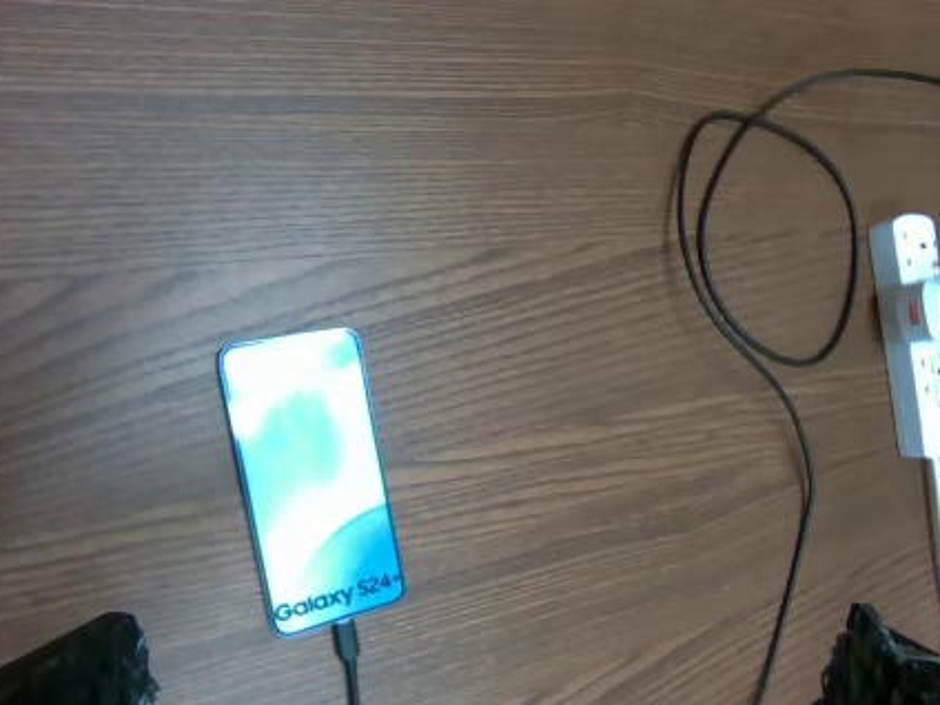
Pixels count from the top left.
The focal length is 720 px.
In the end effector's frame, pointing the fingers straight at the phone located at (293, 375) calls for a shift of 11.2 cm left and 8.7 cm down.
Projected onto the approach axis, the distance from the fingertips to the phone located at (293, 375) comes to 28.4 cm.
